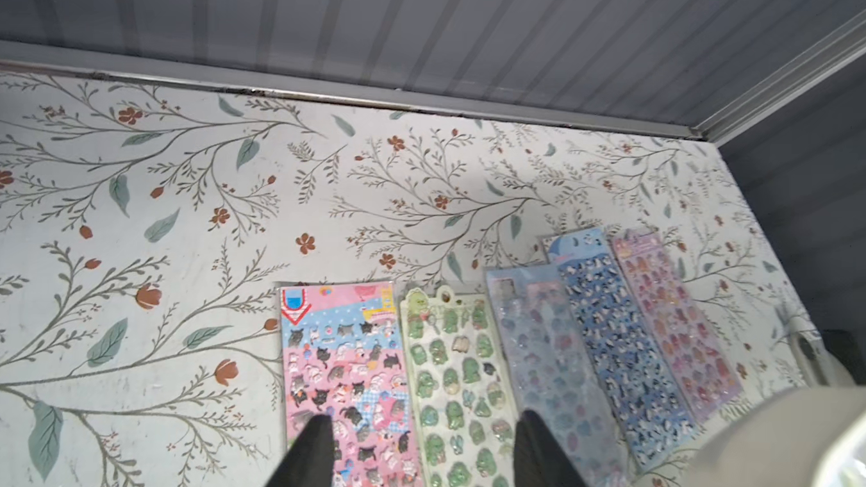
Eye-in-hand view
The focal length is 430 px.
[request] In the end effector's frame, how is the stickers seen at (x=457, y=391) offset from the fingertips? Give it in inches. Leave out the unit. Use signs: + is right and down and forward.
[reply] 1.2, 8.5, 7.4
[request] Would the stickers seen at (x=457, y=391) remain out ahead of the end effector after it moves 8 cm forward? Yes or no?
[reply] yes
